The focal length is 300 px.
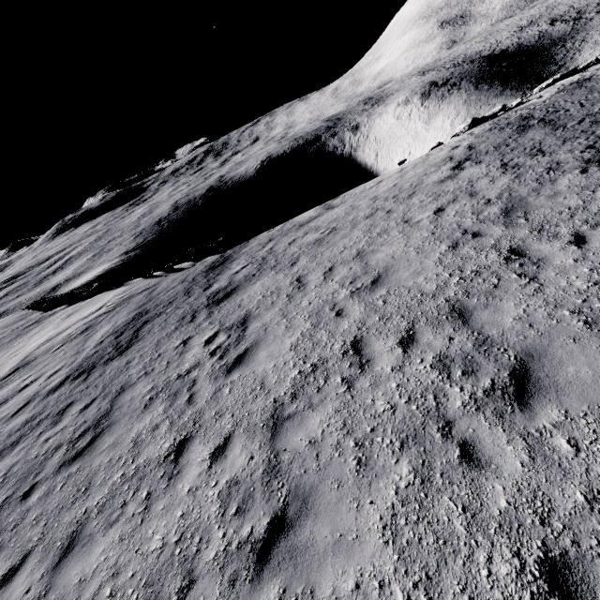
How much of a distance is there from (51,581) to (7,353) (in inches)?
718

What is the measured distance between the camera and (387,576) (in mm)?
3277

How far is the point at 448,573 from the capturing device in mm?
3105

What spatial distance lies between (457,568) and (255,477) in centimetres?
292

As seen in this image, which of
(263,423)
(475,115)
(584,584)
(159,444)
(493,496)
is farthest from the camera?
(475,115)

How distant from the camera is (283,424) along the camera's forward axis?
17.9ft

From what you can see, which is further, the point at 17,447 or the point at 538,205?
the point at 17,447

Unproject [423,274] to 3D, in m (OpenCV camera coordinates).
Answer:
(3.02, -0.63, 7.34)

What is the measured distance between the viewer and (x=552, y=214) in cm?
715

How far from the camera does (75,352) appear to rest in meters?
12.9

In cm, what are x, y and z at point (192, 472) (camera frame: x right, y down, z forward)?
(-195, 312, 544)

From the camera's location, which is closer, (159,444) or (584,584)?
(584,584)

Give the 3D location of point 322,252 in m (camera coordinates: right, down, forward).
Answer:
(0.83, -1.70, 10.79)

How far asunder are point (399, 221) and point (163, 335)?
917 centimetres

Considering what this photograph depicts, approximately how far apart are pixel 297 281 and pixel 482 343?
19.0 feet

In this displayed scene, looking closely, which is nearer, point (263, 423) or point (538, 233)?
point (263, 423)

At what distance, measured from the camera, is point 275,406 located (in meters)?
5.89

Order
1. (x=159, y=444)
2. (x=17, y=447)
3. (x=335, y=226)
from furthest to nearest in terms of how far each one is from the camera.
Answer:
(x=335, y=226), (x=17, y=447), (x=159, y=444)

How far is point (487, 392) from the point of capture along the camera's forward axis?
14.5 feet

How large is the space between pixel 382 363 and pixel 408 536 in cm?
270

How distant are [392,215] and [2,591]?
42.7ft

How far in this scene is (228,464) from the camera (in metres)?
5.26

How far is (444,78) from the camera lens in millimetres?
73938
